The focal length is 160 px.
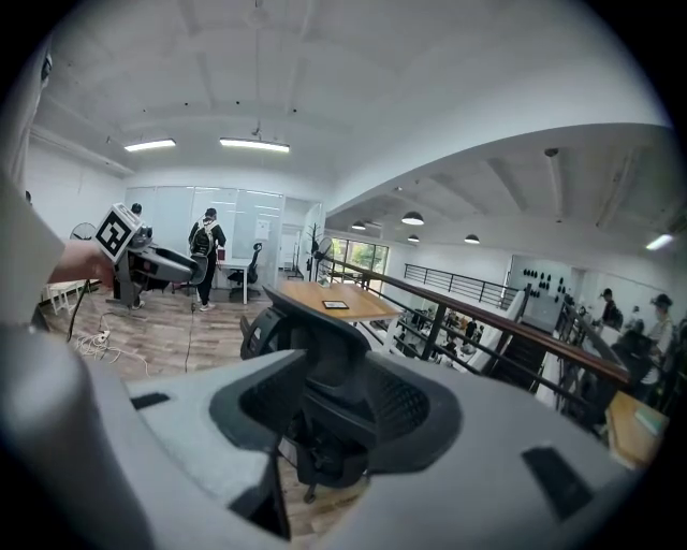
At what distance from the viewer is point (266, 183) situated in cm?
322.3

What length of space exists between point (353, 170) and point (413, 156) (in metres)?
1.692

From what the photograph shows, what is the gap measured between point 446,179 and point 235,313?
5757 millimetres

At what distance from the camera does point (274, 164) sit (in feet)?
10.379

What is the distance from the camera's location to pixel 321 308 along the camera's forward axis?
1.270 m

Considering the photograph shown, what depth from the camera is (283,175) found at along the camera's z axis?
331.0 cm

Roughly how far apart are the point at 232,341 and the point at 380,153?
319.3cm

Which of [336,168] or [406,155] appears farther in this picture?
[336,168]

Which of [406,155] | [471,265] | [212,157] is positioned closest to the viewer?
[406,155]

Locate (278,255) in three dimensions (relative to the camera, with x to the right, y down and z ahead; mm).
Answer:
(-1430, -470, 3814)

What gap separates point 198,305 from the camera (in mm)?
2299

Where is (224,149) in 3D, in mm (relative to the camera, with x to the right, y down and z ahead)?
(-2509, -2788, 2651)

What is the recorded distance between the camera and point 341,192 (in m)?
3.270

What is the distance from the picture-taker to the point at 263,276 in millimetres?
3760

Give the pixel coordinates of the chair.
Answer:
[321, 353]

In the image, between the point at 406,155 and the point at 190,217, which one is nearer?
the point at 406,155

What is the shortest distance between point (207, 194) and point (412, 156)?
400.5cm

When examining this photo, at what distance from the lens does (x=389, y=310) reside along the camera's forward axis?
4.577 ft
